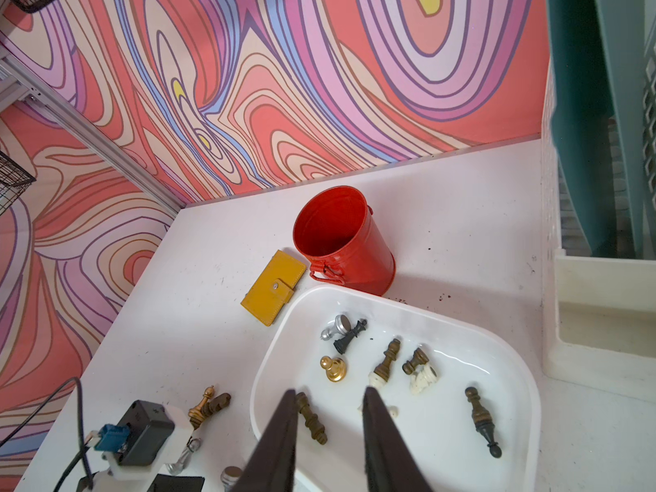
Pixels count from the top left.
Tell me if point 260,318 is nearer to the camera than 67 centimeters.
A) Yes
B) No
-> A
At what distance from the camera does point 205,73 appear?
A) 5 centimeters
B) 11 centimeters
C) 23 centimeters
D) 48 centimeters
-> D
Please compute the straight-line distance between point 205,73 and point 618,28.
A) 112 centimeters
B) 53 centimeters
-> B
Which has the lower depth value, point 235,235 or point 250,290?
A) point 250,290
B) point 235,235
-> A
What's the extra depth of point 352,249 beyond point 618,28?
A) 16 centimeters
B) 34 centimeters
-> A
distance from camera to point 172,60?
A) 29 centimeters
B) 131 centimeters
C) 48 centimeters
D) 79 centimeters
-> C
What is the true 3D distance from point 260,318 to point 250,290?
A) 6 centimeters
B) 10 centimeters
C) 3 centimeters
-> A
